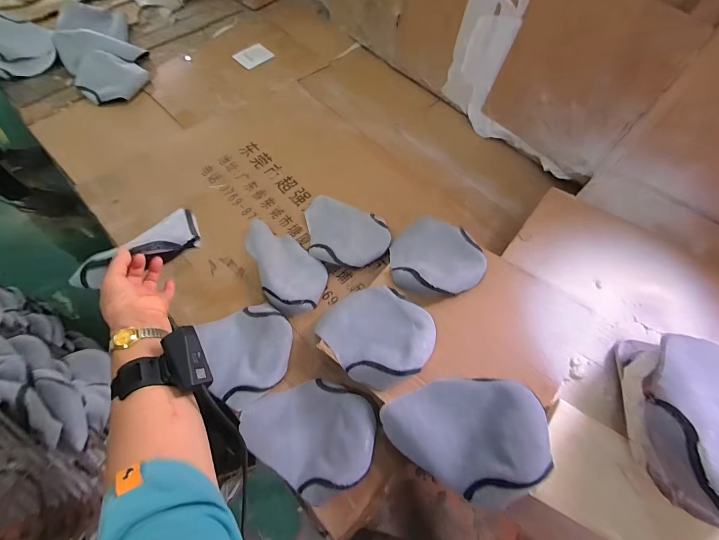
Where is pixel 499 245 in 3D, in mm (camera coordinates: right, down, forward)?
(384, -66, 916)

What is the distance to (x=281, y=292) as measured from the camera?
2.583 feet

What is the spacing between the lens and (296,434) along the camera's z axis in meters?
0.700

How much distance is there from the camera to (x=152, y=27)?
1.338 meters

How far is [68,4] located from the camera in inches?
49.81

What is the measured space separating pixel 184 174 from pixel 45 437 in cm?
73.7

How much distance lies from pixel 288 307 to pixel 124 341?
426mm

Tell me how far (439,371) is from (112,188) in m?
1.019

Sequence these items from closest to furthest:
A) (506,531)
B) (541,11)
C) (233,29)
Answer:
1. (541,11)
2. (506,531)
3. (233,29)

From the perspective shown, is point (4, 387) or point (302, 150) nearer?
point (4, 387)

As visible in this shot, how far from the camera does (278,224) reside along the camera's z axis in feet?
3.149

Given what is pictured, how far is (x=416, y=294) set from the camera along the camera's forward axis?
75.4cm

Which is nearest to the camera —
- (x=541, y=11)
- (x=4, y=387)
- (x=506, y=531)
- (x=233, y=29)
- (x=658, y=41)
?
(x=4, y=387)

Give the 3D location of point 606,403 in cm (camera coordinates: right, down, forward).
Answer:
(47.0, 25.4, 63.4)

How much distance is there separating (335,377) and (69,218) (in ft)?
6.082

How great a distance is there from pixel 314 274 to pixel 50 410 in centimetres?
53.4

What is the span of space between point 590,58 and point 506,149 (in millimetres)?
315

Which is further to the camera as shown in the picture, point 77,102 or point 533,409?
point 77,102

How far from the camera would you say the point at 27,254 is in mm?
1658

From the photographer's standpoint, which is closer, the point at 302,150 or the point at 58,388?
the point at 58,388

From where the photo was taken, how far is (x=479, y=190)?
1035 millimetres

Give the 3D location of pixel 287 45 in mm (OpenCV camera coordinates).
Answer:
(-293, -912, 1358)

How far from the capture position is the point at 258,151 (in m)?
1.075
